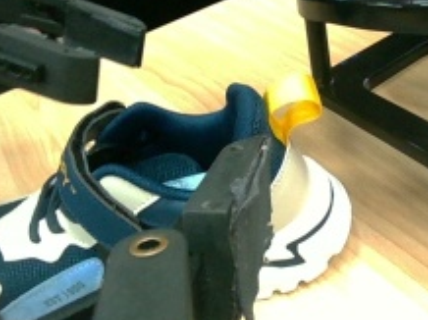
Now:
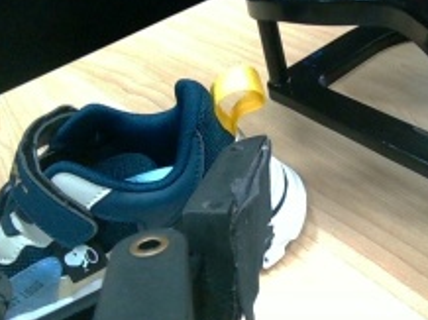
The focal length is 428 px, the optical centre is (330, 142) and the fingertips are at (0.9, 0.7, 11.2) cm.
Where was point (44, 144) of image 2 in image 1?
[90, 140]
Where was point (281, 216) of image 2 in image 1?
[326, 229]
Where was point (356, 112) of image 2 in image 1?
[401, 120]
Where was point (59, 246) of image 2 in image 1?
[103, 248]
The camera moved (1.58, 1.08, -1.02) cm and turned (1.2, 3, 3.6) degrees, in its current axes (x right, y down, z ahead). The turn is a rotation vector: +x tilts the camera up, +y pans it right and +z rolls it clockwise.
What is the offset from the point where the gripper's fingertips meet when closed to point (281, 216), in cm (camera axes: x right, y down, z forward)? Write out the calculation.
In image 1: (326, 229)
Lens distortion: small
With the camera's turn undone = (326, 229) rotated by (-1.2, -3, -3.6) degrees = (309, 239)
Shift in x = 309 − 281 = 28 px
Pixels from centre = 309 − 330 = -21 px
Depth = (focal length × move right − pixels from centre × move ahead) ÷ shift = (428 × 1.58 − (-21) × (-1.02)) ÷ 28 = (676.24 − 21.42) ÷ 28 = 654.82 ÷ 28 = 23.4 cm
Right of the camera = (x − centre x) × depth ÷ focal length = (281 − 330) × 23.4 ÷ 428 = -2.7 cm
Down from the camera = (y − centre y) × depth ÷ focal length = (216 − 142) × 23.4 ÷ 428 = 4.0 cm
Offset = (right, down, depth) − fingertips = (-2.7, 4.0, 23.4) − (0.9, 0.7, 11.2) = (-3.6, 3.3, 12.2) cm
Is that point where the fingertips would close? no
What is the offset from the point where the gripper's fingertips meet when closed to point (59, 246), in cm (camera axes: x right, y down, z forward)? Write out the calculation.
In image 1: (103, 248)
Lens distortion: small
With the camera's turn undone = (103, 248) rotated by (-1.2, -3, -3.6) degrees = (80, 276)
Shift in y = 276 − 246 = 30 px
Pixels from centre = 276 − 142 = 134 px
Depth = (focal length × move down − pixels from centre × move ahead) ÷ shift = (428 × 1.08 − 134 × (-1.02)) ÷ 30 = (462.24 − (-136.68)) ÷ 30 = 598.92 ÷ 30 = 20.0 cm
Right of the camera = (x − centre x) × depth ÷ focal length = (59 − 330) × 20.0 ÷ 428 = -12.7 cm
Down from the camera = (y − centre y) × depth ÷ focal length = (246 − 142) × 20.0 ÷ 428 = 4.9 cm
Offset = (right, down, depth) − fingertips = (-12.7, 4.9, 20.0) − (0.9, 0.7, 11.2) = (-13.6, 4.2, 8.8) cm
Is that point where the fingertips would close? no
